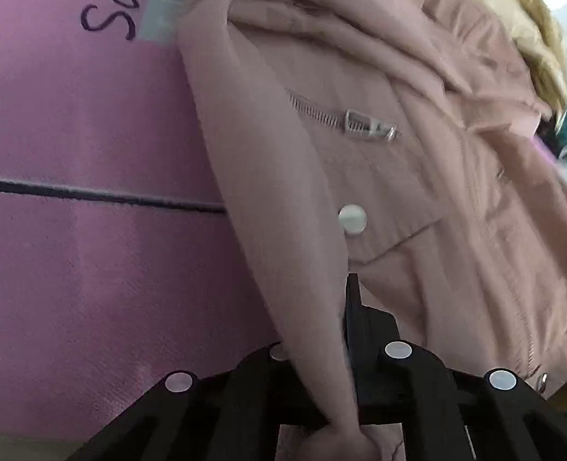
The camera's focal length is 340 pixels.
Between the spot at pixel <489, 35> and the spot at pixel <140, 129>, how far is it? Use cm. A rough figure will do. 42 cm
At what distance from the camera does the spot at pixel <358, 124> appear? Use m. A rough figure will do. 0.18 m
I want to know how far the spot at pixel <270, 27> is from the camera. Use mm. 172 mm
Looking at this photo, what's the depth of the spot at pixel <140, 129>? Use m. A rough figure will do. 0.13 m
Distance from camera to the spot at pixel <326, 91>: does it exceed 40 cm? No
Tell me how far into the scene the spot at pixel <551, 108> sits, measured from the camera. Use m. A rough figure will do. 0.44 m
